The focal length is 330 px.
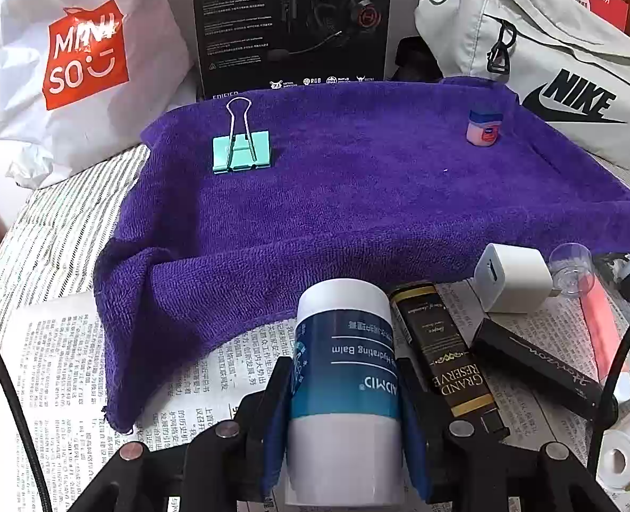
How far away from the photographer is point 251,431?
0.073m

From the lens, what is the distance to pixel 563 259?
0.145 metres

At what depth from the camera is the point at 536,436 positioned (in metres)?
0.093

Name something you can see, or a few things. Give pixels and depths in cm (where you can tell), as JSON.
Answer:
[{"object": "blue lid", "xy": [485, 117], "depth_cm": 22.9}, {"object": "purple towel", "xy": [349, 182], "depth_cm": 20.8}, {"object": "newspaper", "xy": [62, 341]}, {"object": "green binder clip", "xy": [241, 152], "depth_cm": 22.2}, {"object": "Miniso bag", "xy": [83, 49]}, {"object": "headset box", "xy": [296, 6], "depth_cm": 26.8}]

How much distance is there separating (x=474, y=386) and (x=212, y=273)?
0.353ft

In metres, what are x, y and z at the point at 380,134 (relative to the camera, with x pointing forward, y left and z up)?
(0.259, -0.054, 0.104)

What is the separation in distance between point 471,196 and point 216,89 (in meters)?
0.286

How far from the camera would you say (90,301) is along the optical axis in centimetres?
15.2

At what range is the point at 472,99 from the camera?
0.927 feet

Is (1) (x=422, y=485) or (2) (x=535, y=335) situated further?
(2) (x=535, y=335)

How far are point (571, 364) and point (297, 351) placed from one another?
0.130 meters

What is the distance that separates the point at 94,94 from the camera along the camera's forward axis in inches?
8.41

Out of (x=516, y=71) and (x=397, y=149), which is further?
(x=516, y=71)

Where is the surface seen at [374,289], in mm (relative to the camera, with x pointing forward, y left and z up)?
(112, -20, -12)

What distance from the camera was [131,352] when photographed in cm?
9.8

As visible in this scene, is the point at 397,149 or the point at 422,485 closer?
the point at 422,485

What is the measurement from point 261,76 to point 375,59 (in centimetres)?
13.2

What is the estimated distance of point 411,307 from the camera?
0.134 m
